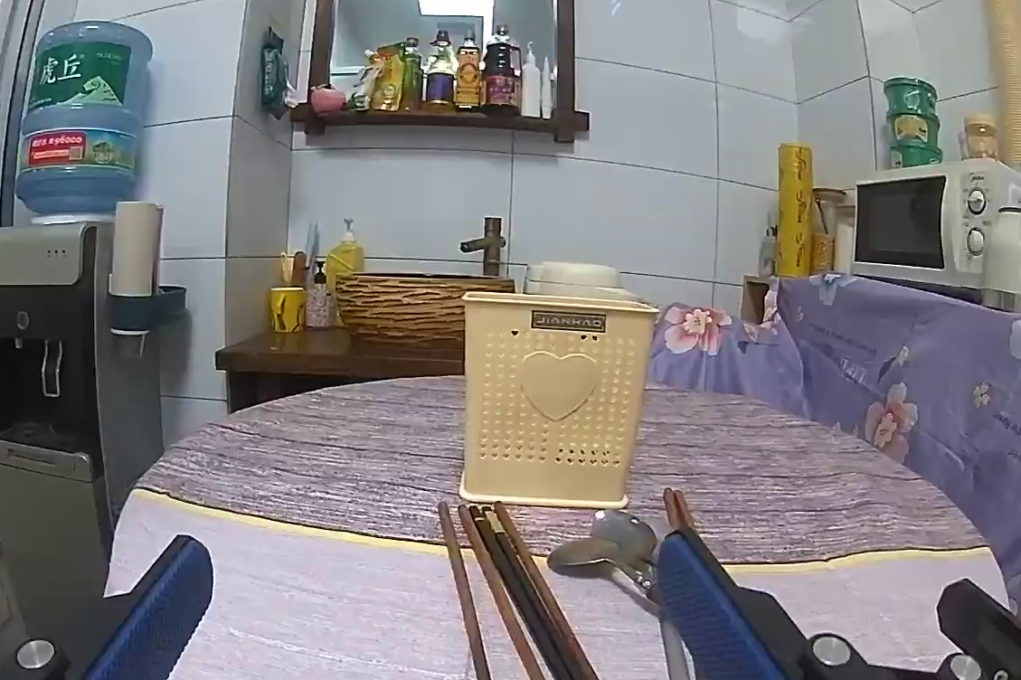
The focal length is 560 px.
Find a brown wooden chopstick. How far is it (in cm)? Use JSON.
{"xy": [676, 505], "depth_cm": 40.0}
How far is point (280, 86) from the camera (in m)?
1.102
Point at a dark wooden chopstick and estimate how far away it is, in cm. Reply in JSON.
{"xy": [586, 673], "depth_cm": 22.5}
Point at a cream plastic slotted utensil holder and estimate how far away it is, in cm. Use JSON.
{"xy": [551, 367], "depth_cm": 38.9}
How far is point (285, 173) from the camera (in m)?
1.359
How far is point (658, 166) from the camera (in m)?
1.358
